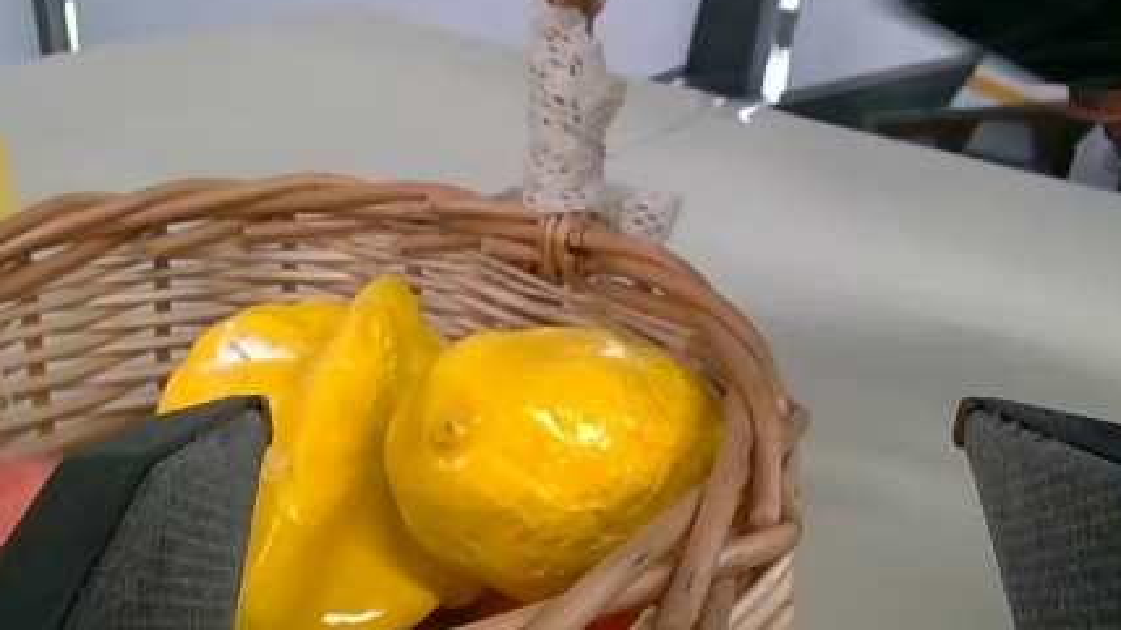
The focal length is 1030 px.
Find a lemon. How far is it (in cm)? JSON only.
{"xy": [542, 443], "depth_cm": 16.9}
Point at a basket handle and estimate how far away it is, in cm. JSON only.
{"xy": [578, 95], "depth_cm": 23.6}
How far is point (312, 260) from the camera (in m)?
0.28
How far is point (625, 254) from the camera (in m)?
0.23
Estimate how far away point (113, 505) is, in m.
0.07
